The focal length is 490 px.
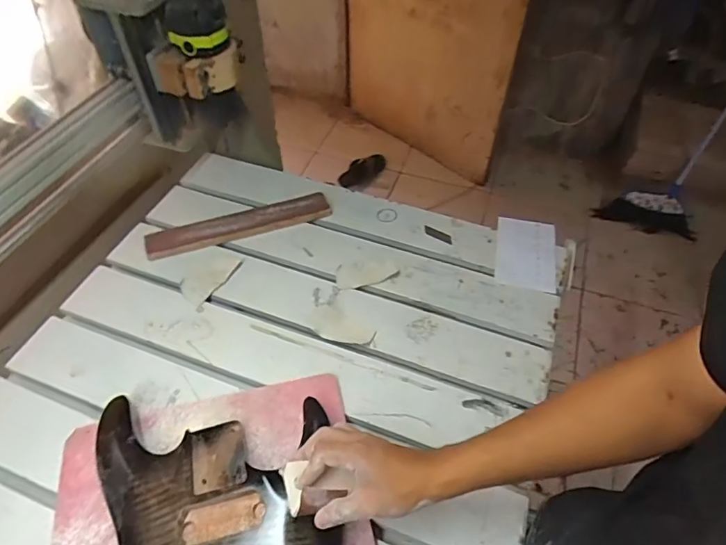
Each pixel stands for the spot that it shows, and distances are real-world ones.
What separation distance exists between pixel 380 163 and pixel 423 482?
178.9 centimetres

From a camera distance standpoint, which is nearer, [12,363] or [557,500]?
[557,500]

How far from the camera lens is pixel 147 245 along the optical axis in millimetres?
784

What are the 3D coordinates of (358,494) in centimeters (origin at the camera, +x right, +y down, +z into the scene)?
(-0.4, 21.4, 47.6)

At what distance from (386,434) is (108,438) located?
0.322 m

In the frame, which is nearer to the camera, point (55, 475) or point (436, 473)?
point (436, 473)

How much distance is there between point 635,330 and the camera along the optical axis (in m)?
1.652

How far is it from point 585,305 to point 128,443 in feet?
5.028

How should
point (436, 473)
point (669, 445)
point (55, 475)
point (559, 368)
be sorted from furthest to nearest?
point (559, 368), point (55, 475), point (436, 473), point (669, 445)

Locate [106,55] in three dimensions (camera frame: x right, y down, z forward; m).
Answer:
(-0.363, -0.308, 0.701)

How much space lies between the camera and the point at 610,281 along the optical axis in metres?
1.741

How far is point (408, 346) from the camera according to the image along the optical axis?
69.4 cm

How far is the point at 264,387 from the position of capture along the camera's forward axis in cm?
64.2

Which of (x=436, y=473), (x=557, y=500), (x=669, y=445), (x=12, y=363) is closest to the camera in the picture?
(x=669, y=445)

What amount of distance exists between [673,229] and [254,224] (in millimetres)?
1683

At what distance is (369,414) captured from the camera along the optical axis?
63.1cm

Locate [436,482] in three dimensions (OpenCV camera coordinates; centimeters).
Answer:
(6.9, 19.8, 46.4)

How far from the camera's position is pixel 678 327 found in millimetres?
1586

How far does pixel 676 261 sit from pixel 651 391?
1616 mm

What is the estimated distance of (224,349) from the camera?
686 millimetres

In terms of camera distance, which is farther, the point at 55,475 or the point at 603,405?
the point at 55,475

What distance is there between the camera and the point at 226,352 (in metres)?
0.684

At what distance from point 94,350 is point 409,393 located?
1.420 ft
